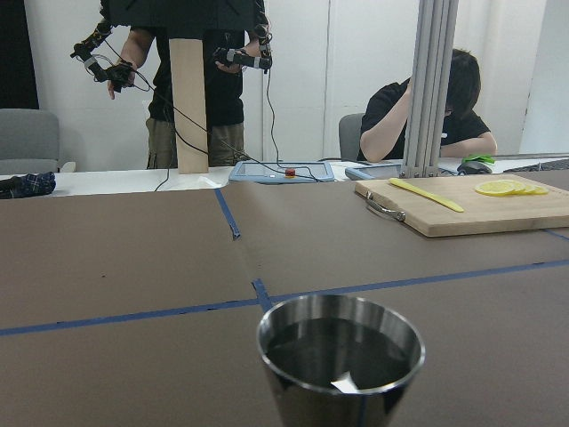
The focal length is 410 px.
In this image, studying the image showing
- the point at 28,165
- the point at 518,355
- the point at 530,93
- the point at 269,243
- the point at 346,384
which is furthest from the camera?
the point at 530,93

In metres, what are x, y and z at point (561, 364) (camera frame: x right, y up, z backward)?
(0.194, -0.104, -0.289)

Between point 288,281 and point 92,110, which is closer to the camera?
point 288,281

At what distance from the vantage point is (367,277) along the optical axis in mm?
413

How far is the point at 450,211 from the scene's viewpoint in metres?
0.565

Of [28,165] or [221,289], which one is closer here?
[221,289]

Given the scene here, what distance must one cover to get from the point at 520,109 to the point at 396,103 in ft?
4.214

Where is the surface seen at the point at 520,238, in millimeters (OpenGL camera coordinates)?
(297, -29, -520)

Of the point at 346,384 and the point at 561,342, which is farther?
the point at 561,342

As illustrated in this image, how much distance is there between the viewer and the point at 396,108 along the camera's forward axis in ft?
4.871

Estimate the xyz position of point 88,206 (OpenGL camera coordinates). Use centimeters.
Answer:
(-29.6, 1.4, -62.3)

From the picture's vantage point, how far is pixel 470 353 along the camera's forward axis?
299mm

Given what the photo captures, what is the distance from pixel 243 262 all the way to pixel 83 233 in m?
0.223

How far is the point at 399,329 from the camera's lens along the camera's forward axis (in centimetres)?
17.3

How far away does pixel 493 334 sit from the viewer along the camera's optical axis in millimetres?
323

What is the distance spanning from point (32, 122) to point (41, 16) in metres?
0.596

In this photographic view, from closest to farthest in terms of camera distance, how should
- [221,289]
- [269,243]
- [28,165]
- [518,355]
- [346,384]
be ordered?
[346,384]
[518,355]
[221,289]
[269,243]
[28,165]

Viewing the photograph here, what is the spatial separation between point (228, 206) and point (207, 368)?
372 millimetres

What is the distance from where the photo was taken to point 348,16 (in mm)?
2574

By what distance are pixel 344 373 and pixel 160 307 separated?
22.2 centimetres

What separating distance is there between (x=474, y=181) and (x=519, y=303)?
0.411m

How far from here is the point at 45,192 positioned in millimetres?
1048

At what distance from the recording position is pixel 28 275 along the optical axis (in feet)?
1.337
